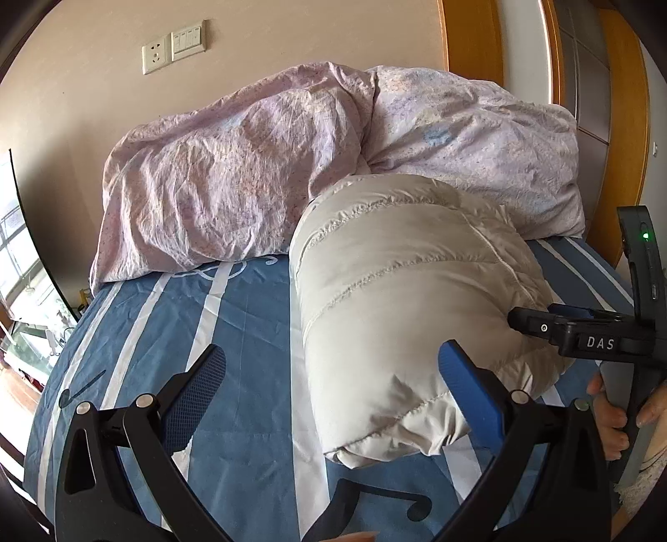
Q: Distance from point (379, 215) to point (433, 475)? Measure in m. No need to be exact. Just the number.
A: 0.23
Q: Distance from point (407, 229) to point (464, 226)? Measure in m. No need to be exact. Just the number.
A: 0.06
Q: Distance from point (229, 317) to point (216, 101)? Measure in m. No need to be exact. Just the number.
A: 0.37
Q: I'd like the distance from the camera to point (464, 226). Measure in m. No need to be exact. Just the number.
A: 0.21
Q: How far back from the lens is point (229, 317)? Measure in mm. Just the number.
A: 323
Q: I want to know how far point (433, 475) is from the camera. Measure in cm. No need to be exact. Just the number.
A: 15
